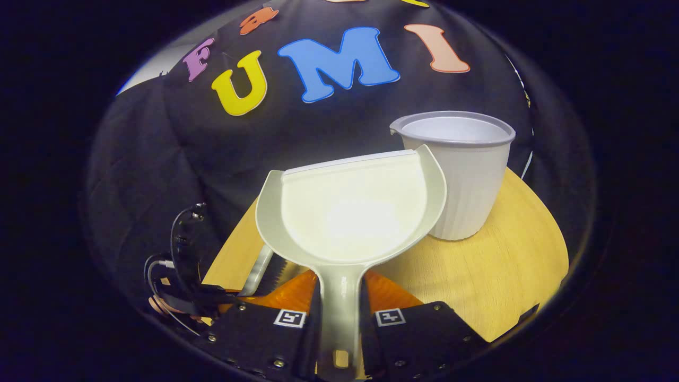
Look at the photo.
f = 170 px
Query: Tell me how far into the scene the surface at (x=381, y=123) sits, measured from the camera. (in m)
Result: Close to 0.52 metres.
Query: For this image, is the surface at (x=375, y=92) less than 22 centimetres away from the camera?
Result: No
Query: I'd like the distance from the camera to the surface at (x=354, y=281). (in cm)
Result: That's 11 centimetres.
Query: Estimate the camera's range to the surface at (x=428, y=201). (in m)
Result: That's 0.15 metres.
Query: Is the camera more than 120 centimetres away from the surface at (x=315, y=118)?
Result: No
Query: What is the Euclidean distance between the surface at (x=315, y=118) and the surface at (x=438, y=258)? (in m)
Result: Roughly 0.58 metres.
